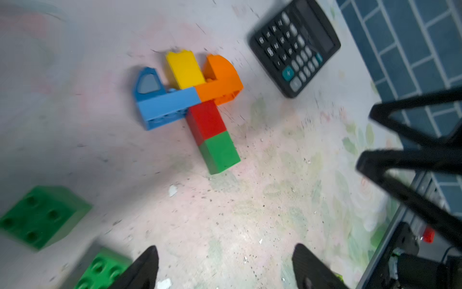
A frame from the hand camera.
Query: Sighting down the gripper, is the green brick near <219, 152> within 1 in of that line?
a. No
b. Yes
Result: b.
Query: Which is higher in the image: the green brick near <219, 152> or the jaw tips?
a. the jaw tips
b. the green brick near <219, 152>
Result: b.
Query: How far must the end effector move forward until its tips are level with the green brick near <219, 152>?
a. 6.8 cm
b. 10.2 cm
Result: b.
